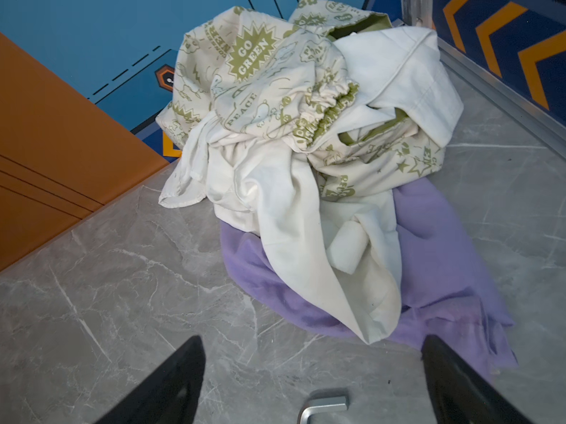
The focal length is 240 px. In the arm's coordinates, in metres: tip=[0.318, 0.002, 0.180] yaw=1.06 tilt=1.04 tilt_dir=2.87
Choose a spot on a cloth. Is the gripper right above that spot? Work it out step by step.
Cloth: pixel (454, 306)
Where the gripper would land: (378, 353)
Error right in the image ≈ 0.067 m
Error up in the image ≈ 0.026 m
Image right, in the arm's axes = (cos(yaw), sin(yaw)) = (cos(1.06), sin(1.06)) = (0.489, 0.872)
Image up, in the arm's axes = (-sin(yaw), cos(yaw)) = (-0.872, 0.489)
Move = error right × image right + error up × image up = 0.067 × (0.489, 0.872) + 0.026 × (-0.872, 0.489) = (0.010, 0.071) m
Goal = tip + move = (0.318, 0.002) + (0.010, 0.071) = (0.328, 0.073) m
Distance to move = √(0.010² + 0.071²) = 0.072 m
Lined up (within 0.02 m)? 0.072 ≥ 0.02, so no
